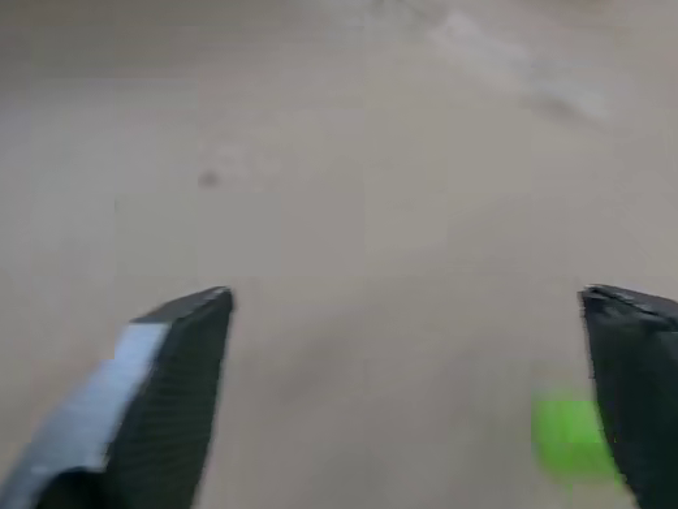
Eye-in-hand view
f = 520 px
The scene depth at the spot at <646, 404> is 7.4 centimetres.
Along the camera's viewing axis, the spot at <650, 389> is 7.3 centimetres out.
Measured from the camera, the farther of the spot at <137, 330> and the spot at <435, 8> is the spot at <435, 8>.
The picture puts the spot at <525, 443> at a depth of 13.9 centimetres.
